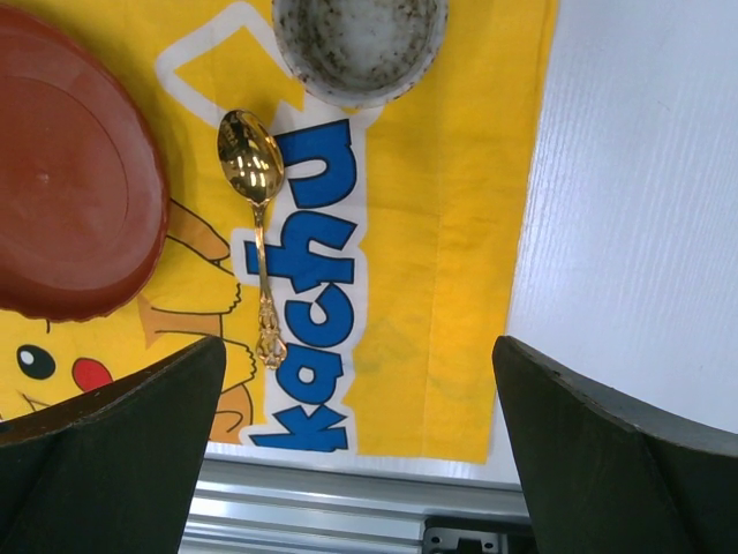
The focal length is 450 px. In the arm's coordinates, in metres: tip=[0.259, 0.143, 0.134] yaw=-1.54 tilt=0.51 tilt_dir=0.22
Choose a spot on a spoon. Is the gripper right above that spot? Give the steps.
Spoon: pixel (249, 155)
Going straight down, the gripper lands at: (382, 241)
Offset right in the picture: about -0.066 m
Offset up in the picture: about 0.049 m
Picture right, in the arm's axes = (cos(yaw), sin(yaw)) = (cos(-1.54), sin(-1.54)) = (0.031, -1.000)
Picture up, in the arm's axes = (-sin(yaw), cos(yaw)) = (1.000, 0.031)
Move = offset right * picture right + offset up * picture up = -0.066 * (0.031, -1.000) + 0.049 * (1.000, 0.031) = (0.047, 0.068) m
Goal = tip + move = (0.259, 0.143) + (0.047, 0.068) = (0.306, 0.211) m
Distance to move = sqrt(0.047^2 + 0.068^2) = 0.083 m
Lined up (within 0.02 m)? 0.083 >= 0.02, so no
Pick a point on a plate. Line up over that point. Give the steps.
Plate: pixel (83, 184)
Going straight down, the gripper lands at: (382, 241)
Offset right in the picture: about -0.175 m
Offset up in the picture: about 0.029 m
Picture right, in the arm's axes = (cos(yaw), sin(yaw)) = (cos(-1.54), sin(-1.54)) = (0.031, -1.000)
Picture up, in the arm's axes = (-sin(yaw), cos(yaw)) = (1.000, 0.031)
Move = offset right * picture right + offset up * picture up = -0.175 * (0.031, -1.000) + 0.029 * (1.000, 0.031) = (0.024, 0.176) m
Goal = tip + move = (0.259, 0.143) + (0.024, 0.176) = (0.283, 0.319) m
Distance to move = sqrt(0.024^2 + 0.176^2) = 0.178 m
Lined up before the move (within 0.02 m)? 0.178 >= 0.02, so no
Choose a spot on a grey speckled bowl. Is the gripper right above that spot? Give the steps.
Grey speckled bowl: pixel (360, 52)
Going straight down, the gripper lands at: (382, 241)
Offset right in the picture: about -0.012 m
Offset up in the picture: about 0.096 m
Picture right, in the arm's axes = (cos(yaw), sin(yaw)) = (cos(-1.54), sin(-1.54)) = (0.031, -1.000)
Picture up, in the arm's axes = (-sin(yaw), cos(yaw)) = (1.000, 0.031)
Move = offset right * picture right + offset up * picture up = -0.012 * (0.031, -1.000) + 0.096 * (1.000, 0.031) = (0.096, 0.015) m
Goal = tip + move = (0.259, 0.143) + (0.096, 0.015) = (0.355, 0.158) m
Distance to move = sqrt(0.096^2 + 0.015^2) = 0.097 m
Lined up (within 0.02 m)? 0.097 >= 0.02, so no
